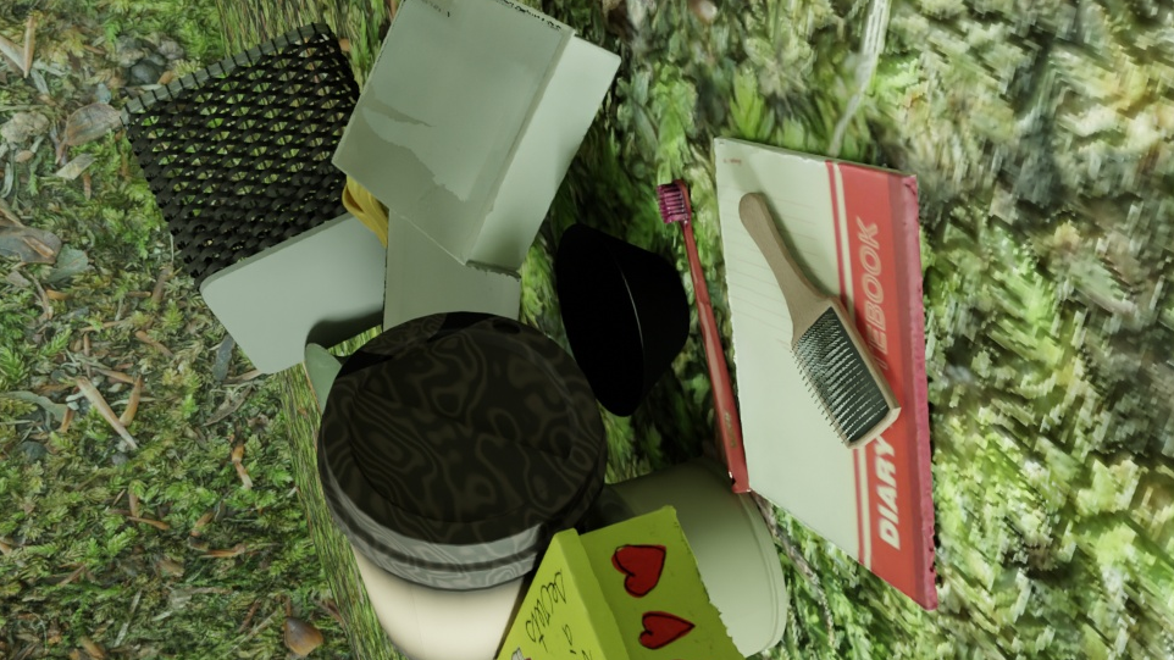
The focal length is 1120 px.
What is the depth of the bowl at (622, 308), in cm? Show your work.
Edges: (577, 224), (630, 415)
Real span across the view ≈ 12.6 cm
Span in pixels = √((630 − 577)² + (415 − 224)²) = 198 px
Depth = focal length × real span / span in pixels = 1120 × 12.6 / 198 = 71.3 cm
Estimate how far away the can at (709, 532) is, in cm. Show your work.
Edges: (605, 486), (777, 643)
Real span across the view ≈ 14.6 cm
Span in pixels = √((777 − 605)² + (643 − 486)²) = 233 px
Depth = focal length × real span / span in pixels = 1120 × 14.6 / 233 = 70.2 cm
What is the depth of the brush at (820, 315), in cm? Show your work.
Edges: (741, 197), (875, 437)
Real span across the view ≈ 13.3 cm
Span in pixels = √((875 − 741)² + (437 − 197)²) = 275 px
Depth = focal length × real span / span in pixels = 1120 × 13.3 / 275 = 54.2 cm
